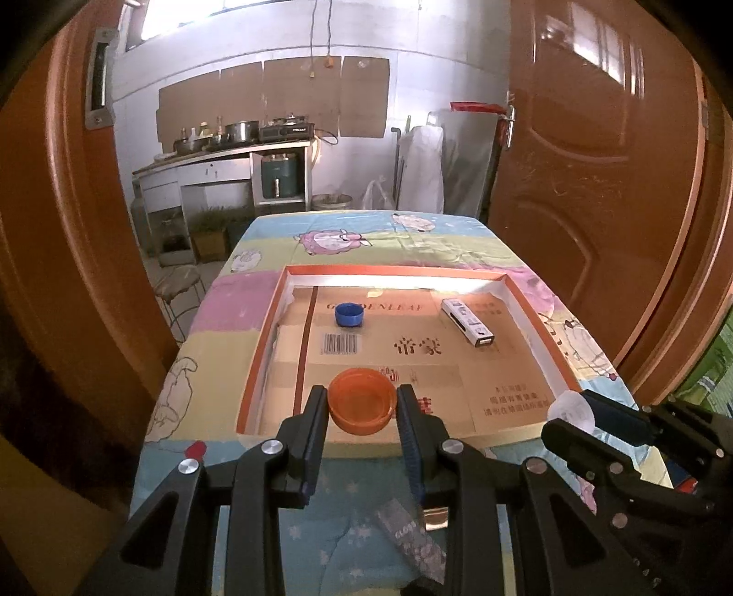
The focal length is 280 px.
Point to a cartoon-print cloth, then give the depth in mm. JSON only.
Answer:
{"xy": [220, 347], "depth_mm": 268}

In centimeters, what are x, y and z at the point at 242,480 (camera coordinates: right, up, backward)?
(-3.3, -4.3, -6.2)

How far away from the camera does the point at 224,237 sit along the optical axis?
163.2 cm

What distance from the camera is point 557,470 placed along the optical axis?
0.569ft

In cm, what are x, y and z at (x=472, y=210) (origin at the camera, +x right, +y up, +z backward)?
(56.8, 57.4, -131.4)

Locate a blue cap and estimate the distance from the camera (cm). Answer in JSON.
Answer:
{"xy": [348, 316], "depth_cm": 28.6}

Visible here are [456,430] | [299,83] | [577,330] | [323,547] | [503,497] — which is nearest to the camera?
[503,497]

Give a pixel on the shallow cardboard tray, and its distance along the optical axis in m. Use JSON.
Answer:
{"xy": [260, 347], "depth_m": 0.239}

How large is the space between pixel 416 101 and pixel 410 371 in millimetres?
2148

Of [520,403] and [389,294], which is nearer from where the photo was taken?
[520,403]

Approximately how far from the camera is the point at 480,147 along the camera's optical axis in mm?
1128

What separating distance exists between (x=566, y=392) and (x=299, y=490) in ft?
0.461

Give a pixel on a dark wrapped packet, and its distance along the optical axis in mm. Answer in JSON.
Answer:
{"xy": [412, 540], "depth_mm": 133}

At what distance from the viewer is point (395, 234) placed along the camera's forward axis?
506 millimetres

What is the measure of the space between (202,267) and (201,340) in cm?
169.3

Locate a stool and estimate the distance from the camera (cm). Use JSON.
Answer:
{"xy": [179, 284], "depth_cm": 102.6}

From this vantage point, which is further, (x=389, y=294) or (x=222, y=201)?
(x=222, y=201)

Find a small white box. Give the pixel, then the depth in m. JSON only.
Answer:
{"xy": [467, 321], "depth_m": 0.294}

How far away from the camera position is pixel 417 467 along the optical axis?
75mm

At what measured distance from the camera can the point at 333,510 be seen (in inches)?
6.36

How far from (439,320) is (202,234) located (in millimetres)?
1811

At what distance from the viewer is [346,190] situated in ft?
6.430

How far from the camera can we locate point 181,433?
0.189m
